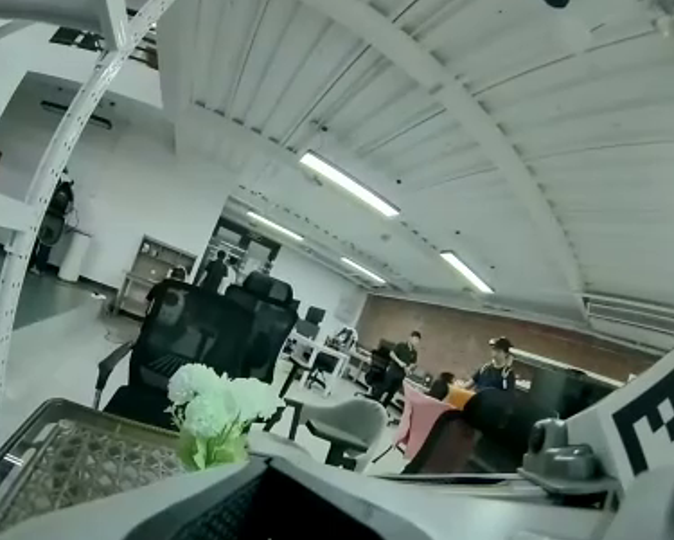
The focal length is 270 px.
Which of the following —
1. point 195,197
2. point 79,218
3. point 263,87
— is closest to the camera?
point 263,87

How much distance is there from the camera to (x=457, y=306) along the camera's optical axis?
518.0 cm

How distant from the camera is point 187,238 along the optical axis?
370.2 centimetres

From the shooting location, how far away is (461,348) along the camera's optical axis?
497.9 cm

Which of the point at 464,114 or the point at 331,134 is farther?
the point at 331,134

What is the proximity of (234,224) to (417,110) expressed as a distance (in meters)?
3.09

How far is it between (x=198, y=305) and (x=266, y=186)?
3.65 metres

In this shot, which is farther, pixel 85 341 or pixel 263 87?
pixel 263 87

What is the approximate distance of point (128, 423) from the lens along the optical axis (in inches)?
15.69

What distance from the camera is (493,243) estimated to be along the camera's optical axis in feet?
11.81

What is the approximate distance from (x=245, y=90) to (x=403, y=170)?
1787mm

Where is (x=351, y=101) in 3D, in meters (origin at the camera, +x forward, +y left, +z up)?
(2.340, -0.182, 1.466)

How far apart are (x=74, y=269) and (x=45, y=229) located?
0.65 metres

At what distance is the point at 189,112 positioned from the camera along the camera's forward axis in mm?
2742

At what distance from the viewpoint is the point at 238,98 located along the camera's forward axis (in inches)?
101.97

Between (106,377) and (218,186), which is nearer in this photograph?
(106,377)

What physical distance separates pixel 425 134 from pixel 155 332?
2.58 metres

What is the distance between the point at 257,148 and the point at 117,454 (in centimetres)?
339.5

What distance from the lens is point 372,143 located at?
2777 millimetres

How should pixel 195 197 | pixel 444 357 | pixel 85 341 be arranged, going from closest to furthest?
pixel 85 341
pixel 195 197
pixel 444 357

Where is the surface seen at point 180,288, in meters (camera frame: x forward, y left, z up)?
(1.066, 0.682, -0.063)

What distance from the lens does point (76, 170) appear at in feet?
8.81

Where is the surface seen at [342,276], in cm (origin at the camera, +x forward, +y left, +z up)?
(506.7, -10.1, -11.1)
